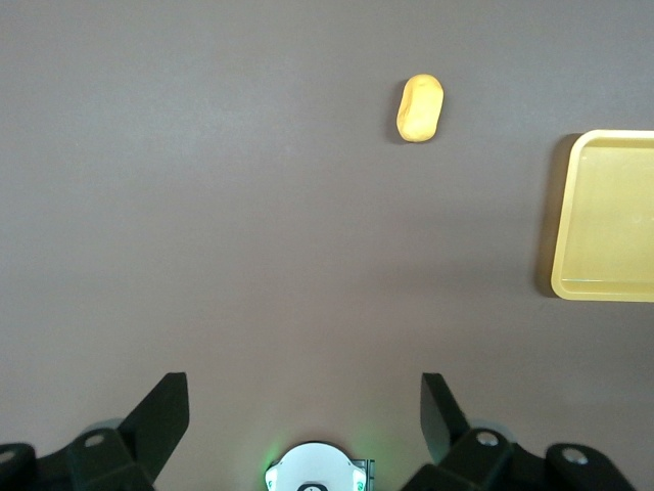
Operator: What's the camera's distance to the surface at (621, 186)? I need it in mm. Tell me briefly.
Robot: 597 millimeters.
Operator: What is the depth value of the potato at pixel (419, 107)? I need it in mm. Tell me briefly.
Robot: Approximately 542 millimeters.
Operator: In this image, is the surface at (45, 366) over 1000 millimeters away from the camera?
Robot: no
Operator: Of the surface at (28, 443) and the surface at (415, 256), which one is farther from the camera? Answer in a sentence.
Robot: The surface at (28, 443) is farther.
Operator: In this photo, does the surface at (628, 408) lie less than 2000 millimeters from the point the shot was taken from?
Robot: yes
